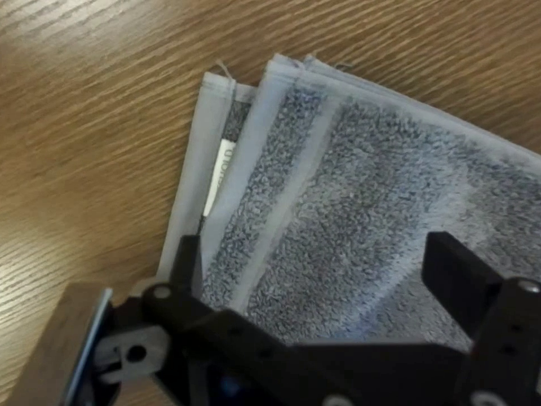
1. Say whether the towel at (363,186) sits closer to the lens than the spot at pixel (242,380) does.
No.
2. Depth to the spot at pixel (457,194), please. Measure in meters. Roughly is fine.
0.21 meters.
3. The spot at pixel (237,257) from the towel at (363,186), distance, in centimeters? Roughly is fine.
7 centimeters.
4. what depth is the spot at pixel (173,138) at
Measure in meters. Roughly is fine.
0.20 meters.
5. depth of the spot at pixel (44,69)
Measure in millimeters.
189 millimeters.
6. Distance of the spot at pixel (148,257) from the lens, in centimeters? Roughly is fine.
22 centimeters.
